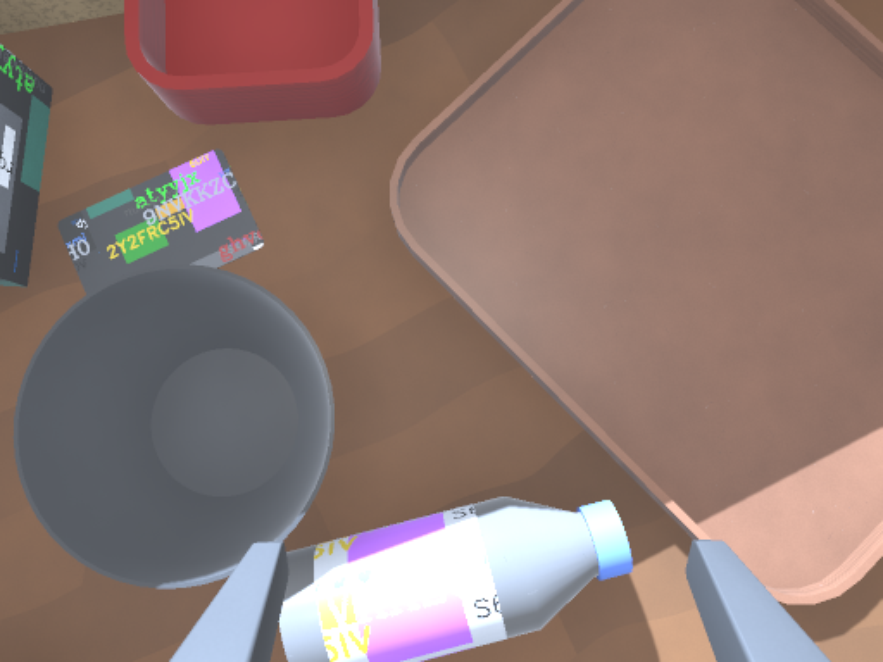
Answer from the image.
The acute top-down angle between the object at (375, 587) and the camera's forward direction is 78°.
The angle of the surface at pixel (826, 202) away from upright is 90°.
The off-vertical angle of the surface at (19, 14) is 0°.
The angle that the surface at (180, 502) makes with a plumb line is 28°.
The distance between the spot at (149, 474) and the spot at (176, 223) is 4.6 in.
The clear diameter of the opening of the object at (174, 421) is 4.6 in.
